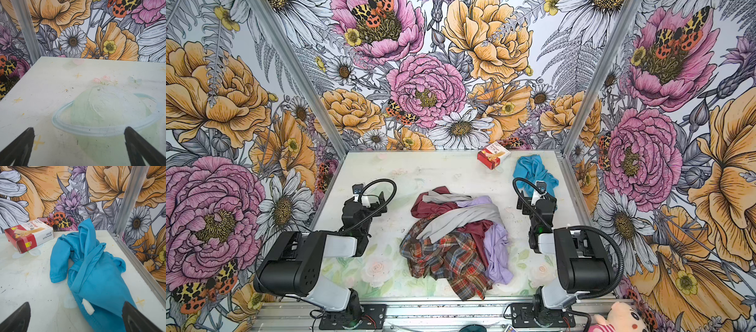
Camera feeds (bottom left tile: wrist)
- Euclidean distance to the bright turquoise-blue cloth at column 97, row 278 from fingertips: 99 mm
